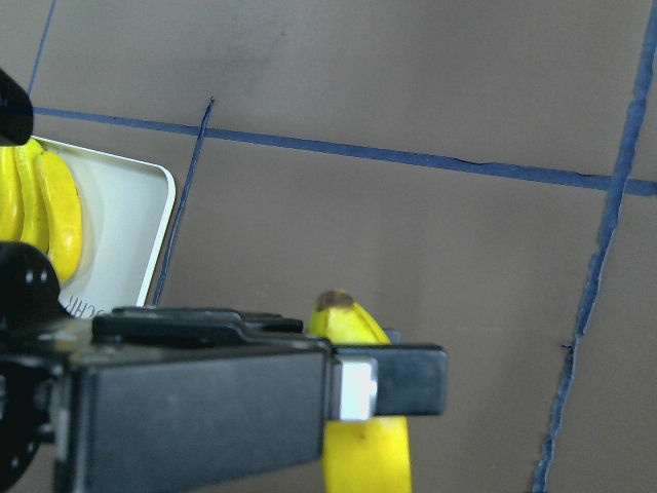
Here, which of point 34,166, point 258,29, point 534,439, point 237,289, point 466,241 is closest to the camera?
point 534,439

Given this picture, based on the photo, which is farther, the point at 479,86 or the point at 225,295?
the point at 225,295

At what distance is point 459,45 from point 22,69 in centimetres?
70.4

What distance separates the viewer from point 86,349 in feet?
0.362

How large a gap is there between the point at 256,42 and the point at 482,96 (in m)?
0.254

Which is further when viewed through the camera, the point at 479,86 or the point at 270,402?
the point at 479,86

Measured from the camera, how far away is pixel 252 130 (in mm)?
481

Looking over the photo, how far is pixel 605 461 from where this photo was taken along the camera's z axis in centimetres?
29.1

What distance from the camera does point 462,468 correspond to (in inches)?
13.07

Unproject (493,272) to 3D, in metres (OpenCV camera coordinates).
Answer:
(0.118, 0.020, 0.342)

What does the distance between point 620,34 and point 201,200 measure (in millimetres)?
391

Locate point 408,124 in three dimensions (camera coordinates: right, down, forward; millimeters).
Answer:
(65, -99, 393)

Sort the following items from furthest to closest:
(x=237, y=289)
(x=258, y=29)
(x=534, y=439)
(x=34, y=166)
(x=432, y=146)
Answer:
(x=34, y=166) > (x=258, y=29) > (x=237, y=289) > (x=432, y=146) > (x=534, y=439)

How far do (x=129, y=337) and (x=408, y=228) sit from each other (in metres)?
0.281

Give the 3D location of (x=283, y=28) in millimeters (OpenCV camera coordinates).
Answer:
(-46, -219, 479)

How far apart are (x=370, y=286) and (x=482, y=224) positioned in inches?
3.99

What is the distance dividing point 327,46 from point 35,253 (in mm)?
357

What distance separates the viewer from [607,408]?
29.5 centimetres

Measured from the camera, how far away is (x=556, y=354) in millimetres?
314

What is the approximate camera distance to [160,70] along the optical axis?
57.0 cm

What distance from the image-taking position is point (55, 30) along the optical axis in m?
0.711

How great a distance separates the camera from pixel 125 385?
93 millimetres
